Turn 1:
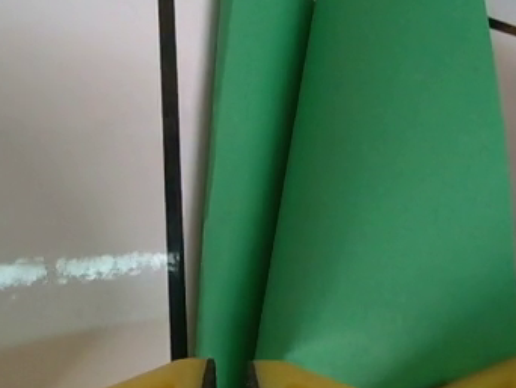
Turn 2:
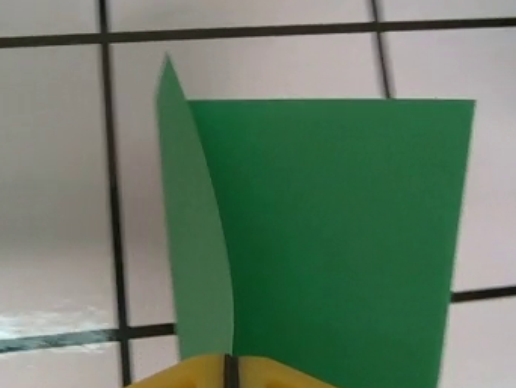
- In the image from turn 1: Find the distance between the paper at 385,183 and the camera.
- roughly 11.7cm
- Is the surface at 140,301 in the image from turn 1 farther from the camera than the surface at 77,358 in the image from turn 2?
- no
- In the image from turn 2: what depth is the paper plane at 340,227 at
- roughly 11.7cm
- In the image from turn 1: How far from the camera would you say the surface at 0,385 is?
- roughly 9.3cm
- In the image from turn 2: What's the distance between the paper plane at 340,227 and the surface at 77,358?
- roughly 11.1cm
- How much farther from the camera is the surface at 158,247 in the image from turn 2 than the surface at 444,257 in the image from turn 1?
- 8.1cm
